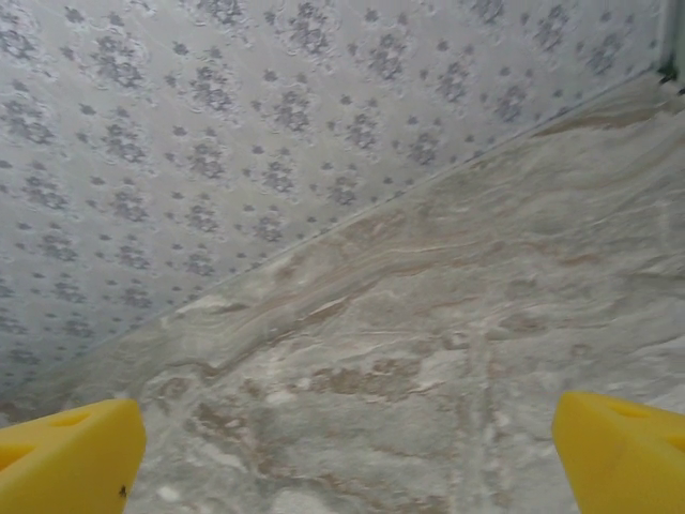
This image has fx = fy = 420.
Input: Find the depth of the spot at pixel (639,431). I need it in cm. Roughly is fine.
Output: 7 centimetres
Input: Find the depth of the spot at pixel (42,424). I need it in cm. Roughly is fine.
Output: 8 centimetres
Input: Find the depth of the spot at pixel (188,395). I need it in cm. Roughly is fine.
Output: 51 centimetres
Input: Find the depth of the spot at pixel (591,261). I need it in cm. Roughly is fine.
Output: 39 centimetres
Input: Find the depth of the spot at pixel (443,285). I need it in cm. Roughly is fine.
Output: 44 centimetres
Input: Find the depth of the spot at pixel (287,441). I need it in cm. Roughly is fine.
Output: 42 centimetres
